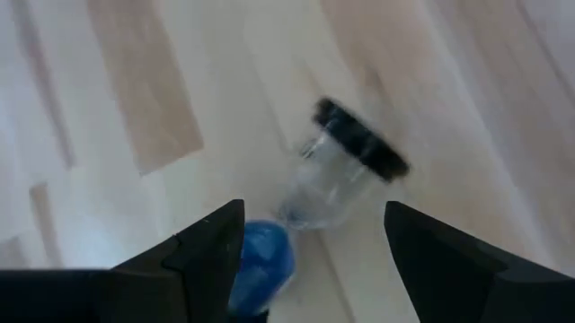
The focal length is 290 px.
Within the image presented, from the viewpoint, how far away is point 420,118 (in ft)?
0.438

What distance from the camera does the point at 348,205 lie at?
0.140 m

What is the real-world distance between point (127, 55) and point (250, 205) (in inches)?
4.79

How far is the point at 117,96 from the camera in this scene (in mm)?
179

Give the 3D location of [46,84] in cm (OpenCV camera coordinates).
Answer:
(-16.3, -5.2, 19.5)

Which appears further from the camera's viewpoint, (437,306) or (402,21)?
(402,21)

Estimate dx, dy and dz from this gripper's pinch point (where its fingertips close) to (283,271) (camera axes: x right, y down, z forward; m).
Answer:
(-0.012, 0.027, 0.012)

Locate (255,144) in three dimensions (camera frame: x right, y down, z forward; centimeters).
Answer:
(-1.7, -0.9, 15.4)

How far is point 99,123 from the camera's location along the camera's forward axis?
0.598 feet

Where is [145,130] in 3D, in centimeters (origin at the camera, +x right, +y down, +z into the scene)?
(-8.5, -1.9, 17.3)

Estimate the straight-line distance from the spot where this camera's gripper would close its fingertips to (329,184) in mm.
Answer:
30

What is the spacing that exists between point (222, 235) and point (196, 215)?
0.089 metres

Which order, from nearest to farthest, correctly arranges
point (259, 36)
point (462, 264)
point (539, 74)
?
point (462, 264) → point (539, 74) → point (259, 36)

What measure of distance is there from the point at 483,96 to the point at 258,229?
0.115 meters

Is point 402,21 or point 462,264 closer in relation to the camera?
point 462,264

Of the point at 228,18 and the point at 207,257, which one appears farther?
the point at 228,18

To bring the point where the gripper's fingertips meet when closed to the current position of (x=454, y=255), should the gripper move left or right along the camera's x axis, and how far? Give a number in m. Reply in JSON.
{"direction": "right", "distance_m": 0.028}

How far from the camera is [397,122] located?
0.136 meters

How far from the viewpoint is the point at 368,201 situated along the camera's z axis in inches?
5.44

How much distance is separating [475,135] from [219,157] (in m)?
0.125

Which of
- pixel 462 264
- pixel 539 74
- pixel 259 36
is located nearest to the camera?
pixel 462 264

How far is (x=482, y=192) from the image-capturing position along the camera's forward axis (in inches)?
4.96

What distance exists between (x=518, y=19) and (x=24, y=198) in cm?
30.1

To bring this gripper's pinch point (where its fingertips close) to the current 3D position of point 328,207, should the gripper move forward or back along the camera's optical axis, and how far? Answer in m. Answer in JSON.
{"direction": "forward", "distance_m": 0.030}

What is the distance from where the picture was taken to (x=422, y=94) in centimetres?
13.4

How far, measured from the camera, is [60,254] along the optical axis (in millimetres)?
187

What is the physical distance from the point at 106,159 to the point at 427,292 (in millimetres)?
185
